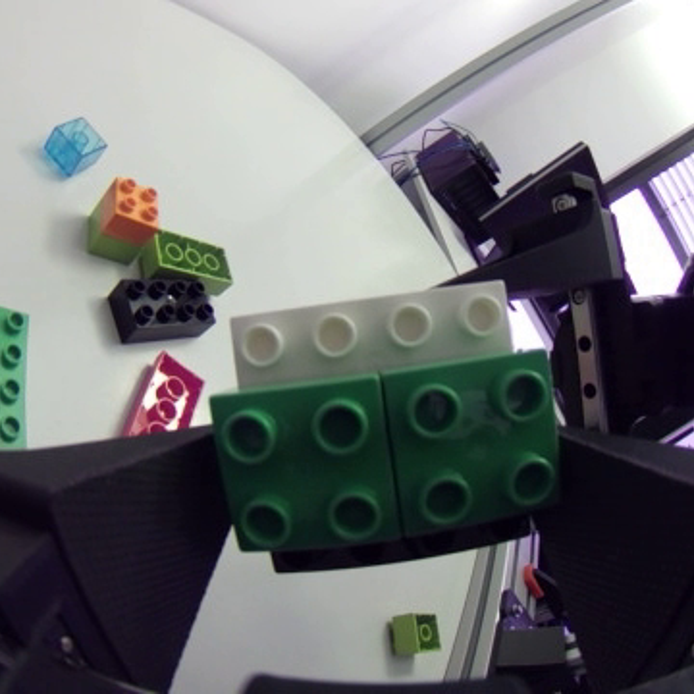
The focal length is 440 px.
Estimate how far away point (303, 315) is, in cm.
8.9
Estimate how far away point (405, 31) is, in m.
0.98
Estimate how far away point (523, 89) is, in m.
1.91
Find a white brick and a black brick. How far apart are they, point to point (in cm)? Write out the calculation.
White brick: pixel (371, 332), depth ≈ 9.1 cm
Black brick: pixel (160, 305), depth ≈ 23.1 cm
Offset across the image ≈ 12.5 cm
Depth offset = 23.1 − 9.1 = 14.0 cm
Total distance = √(offset across the image² + depth offset²) = √(12.5² + 14.0²) = 18.8 cm
